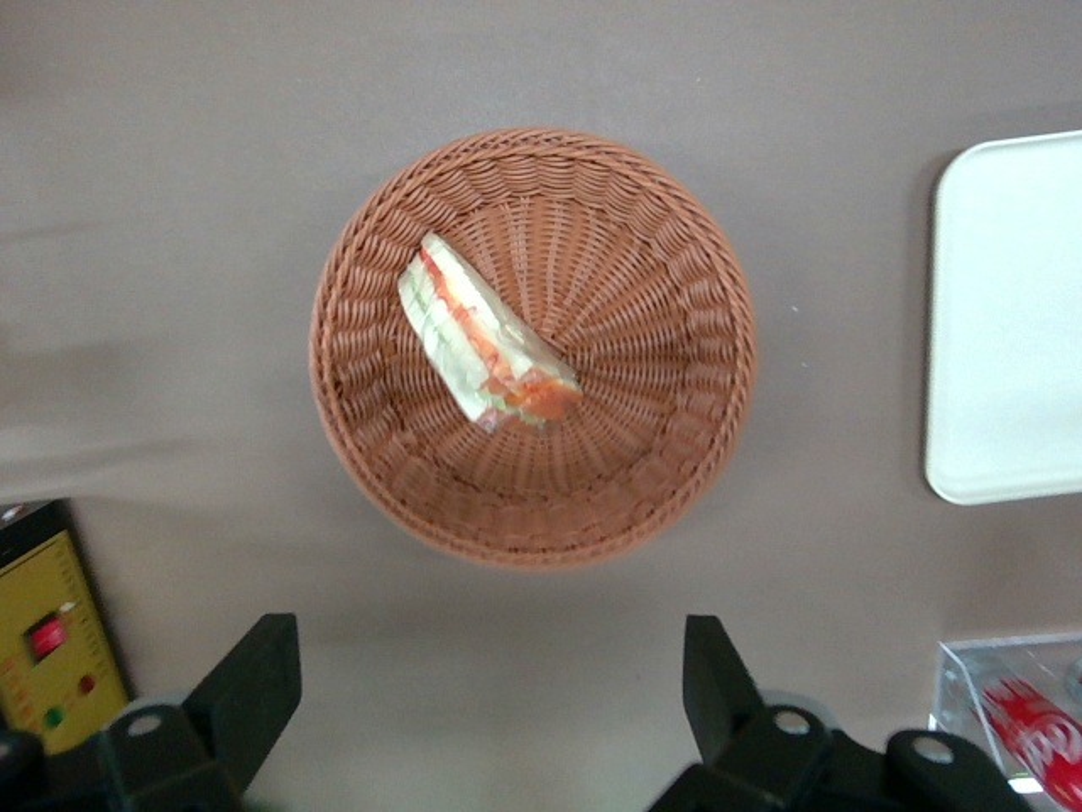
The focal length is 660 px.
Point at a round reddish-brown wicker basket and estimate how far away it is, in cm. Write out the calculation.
Pixel: (678, 422)
Opposite edges: (310, 348), (754, 348)
Apparent span = 754 - 310 = 444 px
Real span ≈ 29.2 cm
Distance = focal length * real span / apparent span = 660 * 29.2 / 444 = 43.4 cm
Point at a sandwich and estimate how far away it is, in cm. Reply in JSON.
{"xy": [482, 335], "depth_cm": 38.7}
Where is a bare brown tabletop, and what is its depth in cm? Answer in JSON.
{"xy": [491, 675], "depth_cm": 56.1}
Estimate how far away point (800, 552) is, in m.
0.53
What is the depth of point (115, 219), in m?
0.46
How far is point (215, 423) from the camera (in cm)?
49.9
